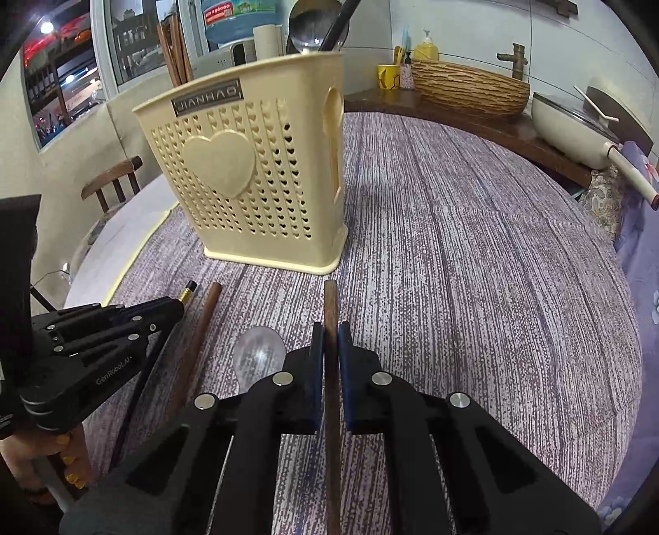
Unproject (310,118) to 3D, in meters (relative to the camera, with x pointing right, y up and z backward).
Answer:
(-0.009, 0.072, -0.108)

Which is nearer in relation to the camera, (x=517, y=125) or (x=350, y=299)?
(x=350, y=299)

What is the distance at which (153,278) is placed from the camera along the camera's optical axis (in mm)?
212

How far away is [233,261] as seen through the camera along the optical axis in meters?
0.216

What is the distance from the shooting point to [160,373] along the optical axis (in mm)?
145

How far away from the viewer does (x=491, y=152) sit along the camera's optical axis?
349 mm

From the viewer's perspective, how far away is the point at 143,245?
0.824 feet

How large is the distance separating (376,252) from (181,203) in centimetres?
16.7

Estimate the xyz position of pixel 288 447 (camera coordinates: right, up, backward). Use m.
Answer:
(-0.024, -0.102, -0.115)

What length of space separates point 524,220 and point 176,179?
13.53 inches

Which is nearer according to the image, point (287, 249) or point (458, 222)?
point (287, 249)

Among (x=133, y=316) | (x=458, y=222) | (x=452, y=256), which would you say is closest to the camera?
(x=133, y=316)

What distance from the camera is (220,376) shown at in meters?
0.146

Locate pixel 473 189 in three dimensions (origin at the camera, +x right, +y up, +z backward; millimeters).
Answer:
(177, 94, -267)

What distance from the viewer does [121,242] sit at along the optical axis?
263mm

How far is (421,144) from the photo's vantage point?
361 millimetres

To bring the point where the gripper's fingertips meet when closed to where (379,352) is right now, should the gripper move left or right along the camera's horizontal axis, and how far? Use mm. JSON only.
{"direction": "right", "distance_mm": 30}

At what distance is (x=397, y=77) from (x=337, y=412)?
105.2 cm

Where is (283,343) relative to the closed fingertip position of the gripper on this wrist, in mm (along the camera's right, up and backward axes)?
(-30, -11, -19)

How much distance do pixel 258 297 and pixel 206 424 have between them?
14.0 centimetres

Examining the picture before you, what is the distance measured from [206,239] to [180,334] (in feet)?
0.290

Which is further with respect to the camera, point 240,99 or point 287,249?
point 287,249

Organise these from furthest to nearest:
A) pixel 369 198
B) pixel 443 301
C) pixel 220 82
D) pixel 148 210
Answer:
pixel 148 210
pixel 369 198
pixel 443 301
pixel 220 82

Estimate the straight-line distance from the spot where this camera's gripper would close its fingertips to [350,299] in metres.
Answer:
0.054

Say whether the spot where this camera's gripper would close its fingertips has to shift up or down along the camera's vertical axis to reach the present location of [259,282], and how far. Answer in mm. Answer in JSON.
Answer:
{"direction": "up", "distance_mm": 23}

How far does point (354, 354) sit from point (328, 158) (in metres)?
0.105

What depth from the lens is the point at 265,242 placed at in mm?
189
